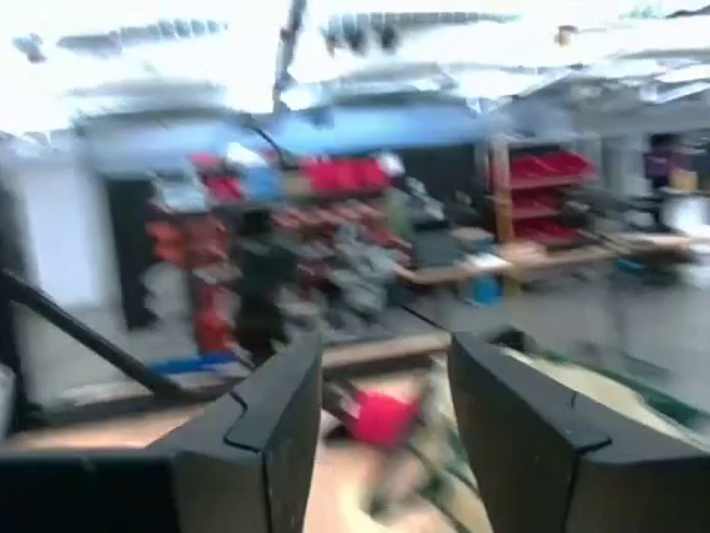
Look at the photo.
depth of pixel 623,24
=> about 13.9 feet
Give an estimate of the distance between pixel 593,42 and pixel 623,24.
=> about 0.9 feet
What's the z-distance of pixel 519,320 from the camera?
=> about 12.2 feet
